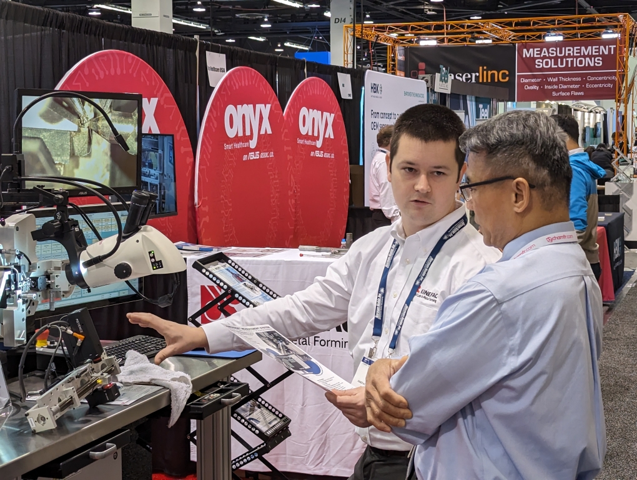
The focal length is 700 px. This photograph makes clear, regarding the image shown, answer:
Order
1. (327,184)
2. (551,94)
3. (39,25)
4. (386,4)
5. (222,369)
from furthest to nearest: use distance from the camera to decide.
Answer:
1. (386,4)
2. (551,94)
3. (327,184)
4. (39,25)
5. (222,369)

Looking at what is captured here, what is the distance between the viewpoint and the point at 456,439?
4.01 ft

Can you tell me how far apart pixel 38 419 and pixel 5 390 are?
0.62 ft

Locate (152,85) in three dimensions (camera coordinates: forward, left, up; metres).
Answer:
(3.92, 0.93, 0.86)

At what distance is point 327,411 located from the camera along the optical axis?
11.1 ft

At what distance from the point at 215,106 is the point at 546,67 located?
11028 mm

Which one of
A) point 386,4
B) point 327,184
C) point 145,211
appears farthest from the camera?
point 386,4

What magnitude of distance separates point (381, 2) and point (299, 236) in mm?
12894

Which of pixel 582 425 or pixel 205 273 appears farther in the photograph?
pixel 205 273

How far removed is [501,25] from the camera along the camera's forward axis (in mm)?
18172

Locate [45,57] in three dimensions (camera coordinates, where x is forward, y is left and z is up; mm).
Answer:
(3480, 1355, 908)

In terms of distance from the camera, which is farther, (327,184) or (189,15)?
(189,15)

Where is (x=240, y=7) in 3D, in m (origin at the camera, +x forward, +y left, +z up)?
(16.47, 1.84, 5.47)

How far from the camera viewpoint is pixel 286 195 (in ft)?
17.4

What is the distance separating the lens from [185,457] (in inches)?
142

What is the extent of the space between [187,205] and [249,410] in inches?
64.4

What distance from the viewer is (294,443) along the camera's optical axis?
136 inches

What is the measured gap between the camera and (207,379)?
212cm

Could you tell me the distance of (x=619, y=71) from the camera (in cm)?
1426

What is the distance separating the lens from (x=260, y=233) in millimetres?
4926

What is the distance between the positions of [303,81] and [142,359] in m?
3.91

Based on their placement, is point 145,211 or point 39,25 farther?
point 39,25

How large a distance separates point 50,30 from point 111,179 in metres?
1.38
